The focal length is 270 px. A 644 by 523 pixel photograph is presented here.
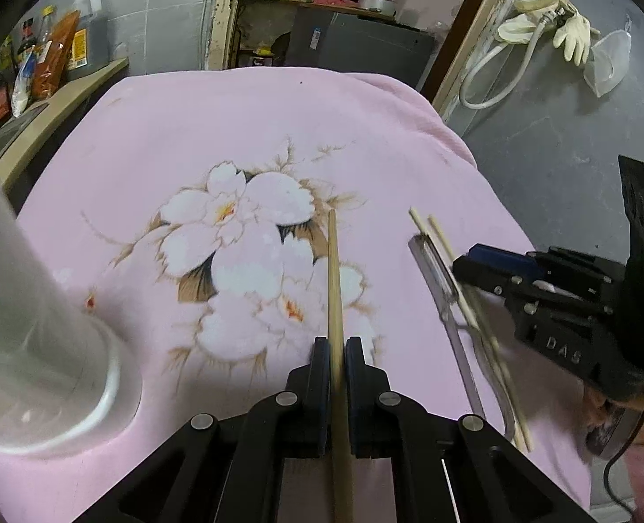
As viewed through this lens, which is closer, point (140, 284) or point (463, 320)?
point (140, 284)

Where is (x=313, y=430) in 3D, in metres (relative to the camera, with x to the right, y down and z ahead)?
(-0.003, 0.048, 0.066)

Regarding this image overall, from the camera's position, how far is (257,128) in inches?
8.64

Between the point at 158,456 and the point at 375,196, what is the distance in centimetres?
20.3

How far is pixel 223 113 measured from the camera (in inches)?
8.87

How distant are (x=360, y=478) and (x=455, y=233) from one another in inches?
7.22

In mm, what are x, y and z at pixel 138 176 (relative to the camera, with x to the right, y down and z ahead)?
(-136, -64, 161)

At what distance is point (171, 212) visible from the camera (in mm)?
149

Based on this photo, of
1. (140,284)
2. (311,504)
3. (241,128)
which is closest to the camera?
(311,504)

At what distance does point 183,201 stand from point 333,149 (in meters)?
0.134

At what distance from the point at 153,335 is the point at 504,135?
963 mm

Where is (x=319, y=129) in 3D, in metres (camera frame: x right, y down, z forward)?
(-0.004, -0.127, 0.240)

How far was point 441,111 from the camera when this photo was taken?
2.498 ft

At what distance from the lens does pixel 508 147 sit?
65.1 centimetres

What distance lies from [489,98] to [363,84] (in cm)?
68.4

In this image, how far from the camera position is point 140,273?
12.2 cm

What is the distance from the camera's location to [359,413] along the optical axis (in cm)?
7.3

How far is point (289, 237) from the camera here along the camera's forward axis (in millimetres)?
157

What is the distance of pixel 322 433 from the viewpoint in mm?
66

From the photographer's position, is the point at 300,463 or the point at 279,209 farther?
the point at 279,209

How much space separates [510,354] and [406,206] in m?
0.135

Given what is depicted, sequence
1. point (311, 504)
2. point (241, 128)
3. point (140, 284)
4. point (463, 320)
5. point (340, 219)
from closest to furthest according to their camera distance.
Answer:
point (311, 504)
point (140, 284)
point (463, 320)
point (340, 219)
point (241, 128)

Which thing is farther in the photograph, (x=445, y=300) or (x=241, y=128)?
(x=241, y=128)
